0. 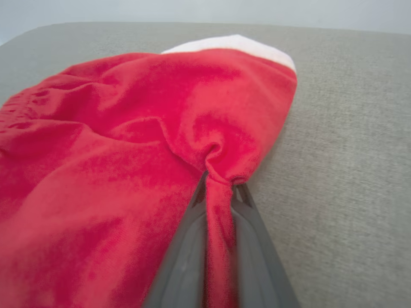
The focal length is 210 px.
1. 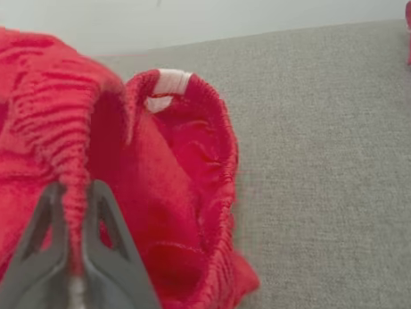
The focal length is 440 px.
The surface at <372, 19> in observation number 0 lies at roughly 29.8 cm from the camera.
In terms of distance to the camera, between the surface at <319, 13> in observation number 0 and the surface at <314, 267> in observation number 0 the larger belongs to the surface at <319, 13> in observation number 0.
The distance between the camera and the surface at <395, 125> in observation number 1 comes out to 26.9 cm.
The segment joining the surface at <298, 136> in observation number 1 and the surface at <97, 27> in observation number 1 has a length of 39.1 cm.
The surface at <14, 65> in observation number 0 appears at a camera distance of 34.4 cm.
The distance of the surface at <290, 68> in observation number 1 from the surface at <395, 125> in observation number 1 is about 9.7 cm.
